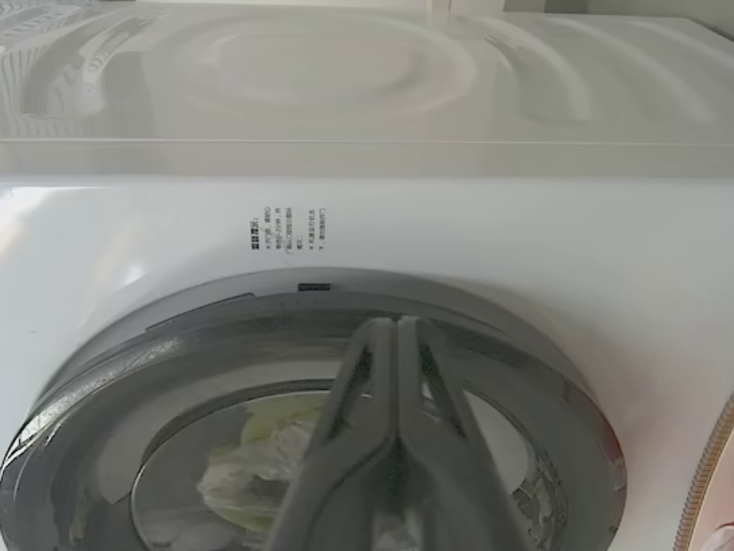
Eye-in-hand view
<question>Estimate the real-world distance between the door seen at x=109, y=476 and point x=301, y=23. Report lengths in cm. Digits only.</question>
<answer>43.4</answer>
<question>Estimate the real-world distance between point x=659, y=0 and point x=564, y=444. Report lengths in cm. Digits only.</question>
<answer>57.4</answer>
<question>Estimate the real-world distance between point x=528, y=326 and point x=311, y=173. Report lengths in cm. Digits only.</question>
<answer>17.0</answer>
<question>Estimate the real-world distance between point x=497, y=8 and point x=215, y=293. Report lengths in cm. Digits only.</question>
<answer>83.5</answer>
